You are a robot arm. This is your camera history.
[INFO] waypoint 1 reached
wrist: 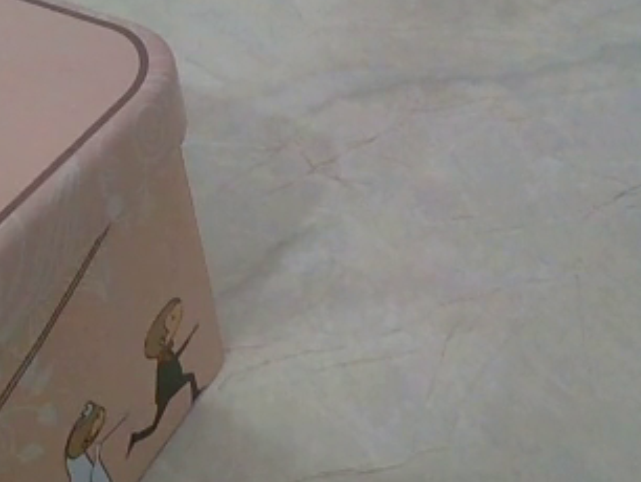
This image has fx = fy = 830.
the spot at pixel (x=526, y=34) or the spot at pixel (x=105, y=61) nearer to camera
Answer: The spot at pixel (x=105, y=61) is closer to the camera.
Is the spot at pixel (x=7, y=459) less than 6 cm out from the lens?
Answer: No.
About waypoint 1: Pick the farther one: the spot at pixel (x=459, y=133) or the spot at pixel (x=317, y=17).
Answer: The farther one is the spot at pixel (x=317, y=17).
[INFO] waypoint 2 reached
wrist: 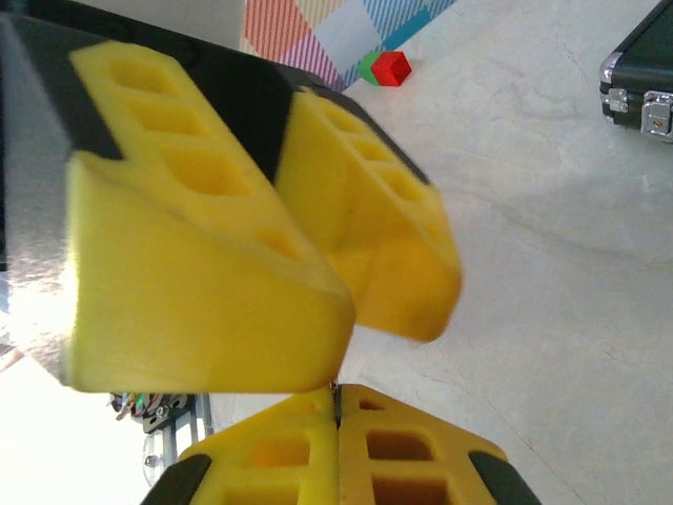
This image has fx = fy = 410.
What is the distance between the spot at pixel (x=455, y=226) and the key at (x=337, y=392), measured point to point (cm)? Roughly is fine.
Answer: About 33 cm, straight-line.
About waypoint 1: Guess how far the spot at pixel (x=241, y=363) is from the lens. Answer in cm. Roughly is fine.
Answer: I'd say 19 cm.
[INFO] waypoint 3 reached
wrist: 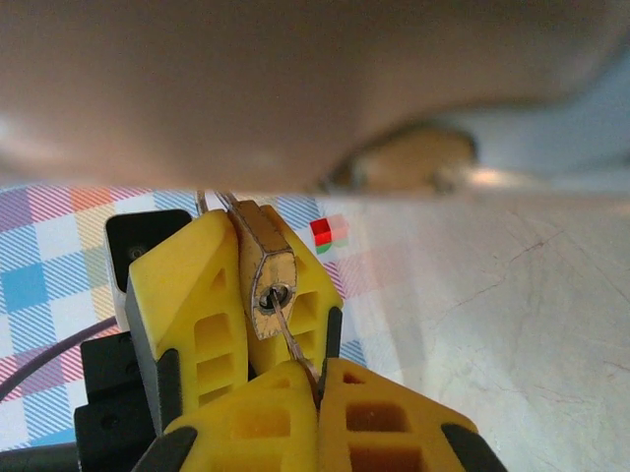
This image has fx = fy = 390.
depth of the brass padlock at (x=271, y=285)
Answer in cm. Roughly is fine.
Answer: Its depth is about 10 cm.
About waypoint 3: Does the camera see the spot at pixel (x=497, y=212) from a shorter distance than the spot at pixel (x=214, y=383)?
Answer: No.
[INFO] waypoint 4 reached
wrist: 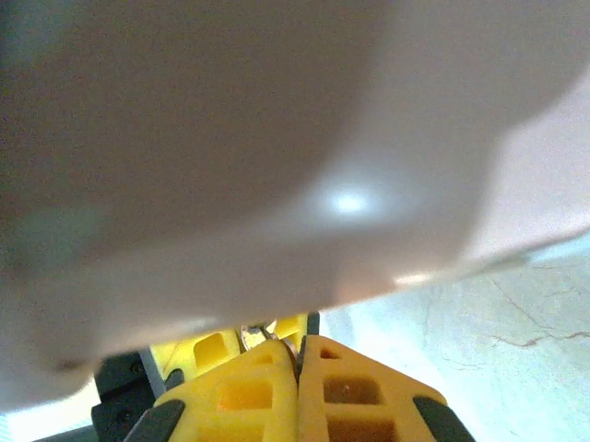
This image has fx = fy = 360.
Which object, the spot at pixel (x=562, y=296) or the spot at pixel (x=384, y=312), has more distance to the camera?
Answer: The spot at pixel (x=384, y=312) is further.
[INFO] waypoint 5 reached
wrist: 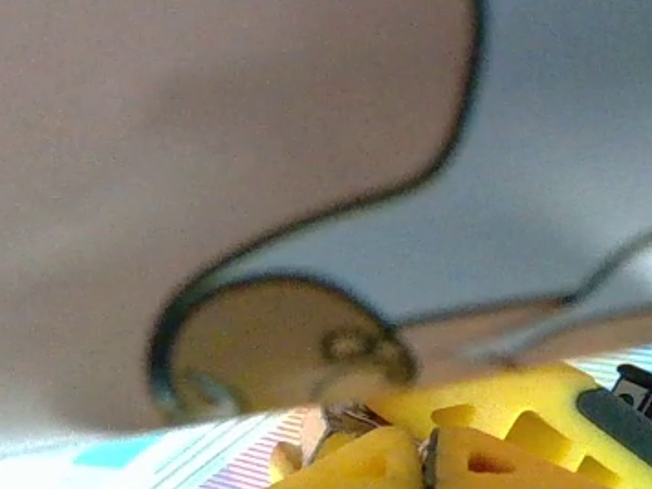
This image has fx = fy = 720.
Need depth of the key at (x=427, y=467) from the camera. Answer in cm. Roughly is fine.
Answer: Maybe 8 cm.
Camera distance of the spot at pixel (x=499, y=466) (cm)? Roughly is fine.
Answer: I'd estimate 8 cm.
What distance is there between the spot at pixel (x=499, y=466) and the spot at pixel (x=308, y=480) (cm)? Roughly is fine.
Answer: Looks like 2 cm.
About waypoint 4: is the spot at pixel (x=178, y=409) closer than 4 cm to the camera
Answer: No.
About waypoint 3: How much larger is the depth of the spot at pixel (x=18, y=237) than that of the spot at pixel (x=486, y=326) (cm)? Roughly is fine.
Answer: Depth difference is 60 cm.
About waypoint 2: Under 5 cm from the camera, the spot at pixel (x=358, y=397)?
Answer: No.
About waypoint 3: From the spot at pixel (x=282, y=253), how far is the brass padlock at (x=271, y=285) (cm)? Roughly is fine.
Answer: Roughly 1 cm in a straight line.
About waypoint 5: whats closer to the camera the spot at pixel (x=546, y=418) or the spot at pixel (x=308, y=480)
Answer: Pretty sure it's the spot at pixel (x=308, y=480).
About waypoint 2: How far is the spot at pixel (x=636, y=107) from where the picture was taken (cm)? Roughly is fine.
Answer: It's 31 cm away.
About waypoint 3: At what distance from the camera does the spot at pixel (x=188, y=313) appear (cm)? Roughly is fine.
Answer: 10 cm or so.
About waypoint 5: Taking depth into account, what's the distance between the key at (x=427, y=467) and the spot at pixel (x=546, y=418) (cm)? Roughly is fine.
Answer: Best guess: 4 cm.
